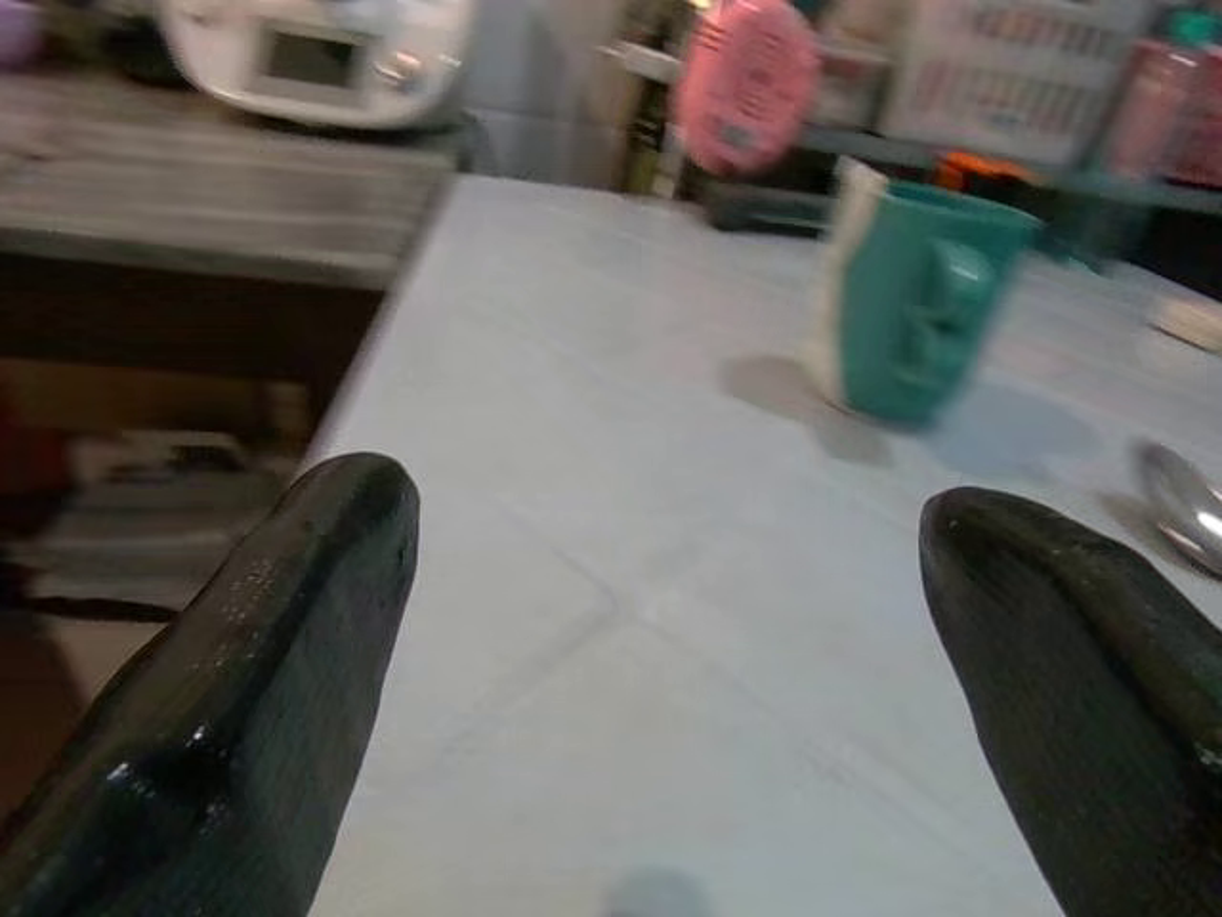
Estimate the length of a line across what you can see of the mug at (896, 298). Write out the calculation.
Real size ≈ 7.7 cm
Edge pixels: (820, 276), (987, 326)
Size in pixels = √((987 − 820)² + (326 − 276)²) = 174 px
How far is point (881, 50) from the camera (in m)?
0.771
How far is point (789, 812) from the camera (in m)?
0.167
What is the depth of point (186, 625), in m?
0.064
